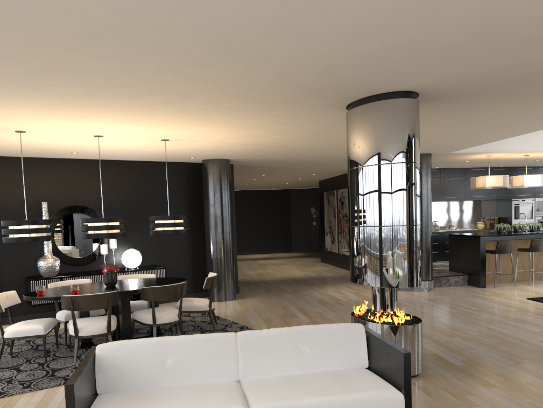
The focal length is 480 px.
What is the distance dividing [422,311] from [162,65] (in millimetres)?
5812

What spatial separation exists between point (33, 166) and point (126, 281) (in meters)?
2.87

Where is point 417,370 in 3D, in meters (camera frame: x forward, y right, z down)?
(4.49, 1.43, 1.61)

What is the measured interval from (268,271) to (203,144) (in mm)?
7136

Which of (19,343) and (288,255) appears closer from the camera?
(19,343)

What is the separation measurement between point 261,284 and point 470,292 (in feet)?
15.0

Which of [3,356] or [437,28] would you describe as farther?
[3,356]

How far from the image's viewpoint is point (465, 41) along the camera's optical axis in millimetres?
3273

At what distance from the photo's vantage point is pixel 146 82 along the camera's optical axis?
395cm

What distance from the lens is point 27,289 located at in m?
7.52

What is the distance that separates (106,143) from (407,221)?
450cm

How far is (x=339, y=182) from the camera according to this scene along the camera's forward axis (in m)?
14.0

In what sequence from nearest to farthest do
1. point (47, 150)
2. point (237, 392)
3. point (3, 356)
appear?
point (237, 392) < point (3, 356) < point (47, 150)

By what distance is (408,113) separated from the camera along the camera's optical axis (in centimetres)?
452

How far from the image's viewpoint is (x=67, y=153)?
779cm

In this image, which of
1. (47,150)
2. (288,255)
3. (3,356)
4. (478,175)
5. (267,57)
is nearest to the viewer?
(267,57)

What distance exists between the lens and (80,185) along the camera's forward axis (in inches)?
331

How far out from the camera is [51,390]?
14.8ft

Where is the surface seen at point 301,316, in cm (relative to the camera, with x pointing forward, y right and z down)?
(746, 48, 180)

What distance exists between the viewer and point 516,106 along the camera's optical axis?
5388 mm

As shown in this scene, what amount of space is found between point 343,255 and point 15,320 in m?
8.77

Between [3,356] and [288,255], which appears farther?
[288,255]

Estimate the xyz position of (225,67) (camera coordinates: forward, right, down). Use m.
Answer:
(3.64, -0.34, -1.01)
